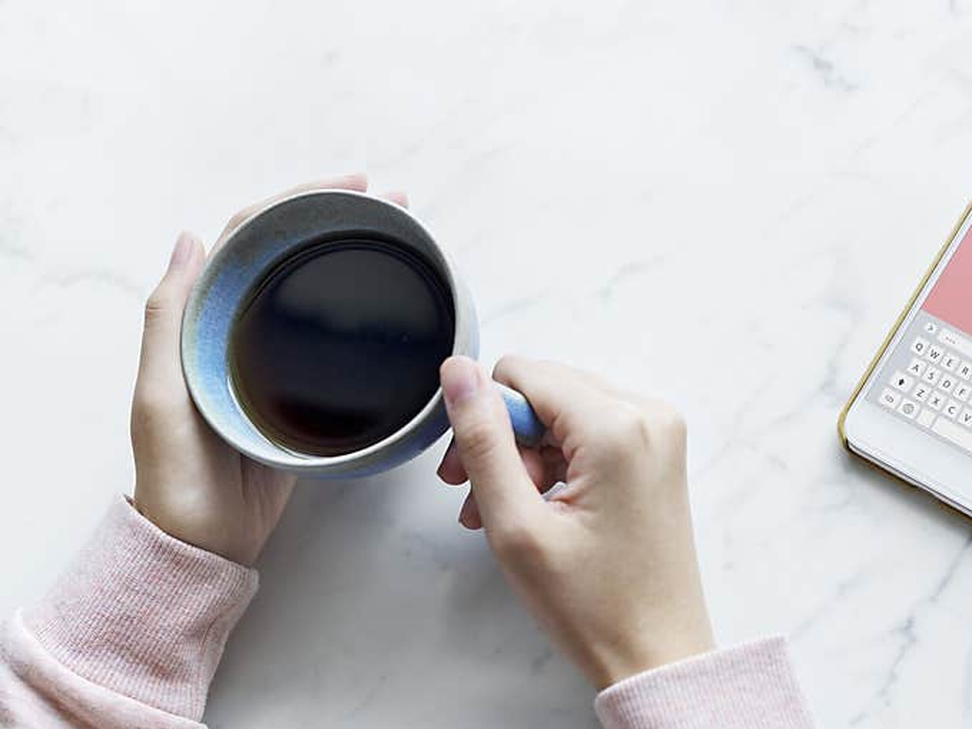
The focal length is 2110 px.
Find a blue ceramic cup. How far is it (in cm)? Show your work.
Pixel: (238, 291)
Endpoints: (206, 265), (536, 443)
Apparent size = sqrt((536 - 206)^2 + (443 - 265)^2) = 375 px
Real size ≈ 11.4 cm
Distance = focal length * real size / apparent size = 2110 * 11.4 / 375 = 64.1 cm
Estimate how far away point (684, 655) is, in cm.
64.8
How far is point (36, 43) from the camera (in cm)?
73.8
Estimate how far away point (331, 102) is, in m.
0.73
